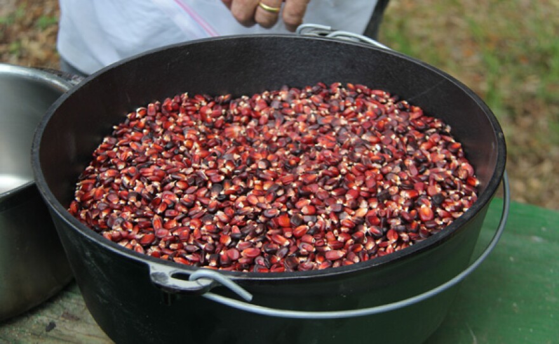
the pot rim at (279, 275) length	31.5 cm.
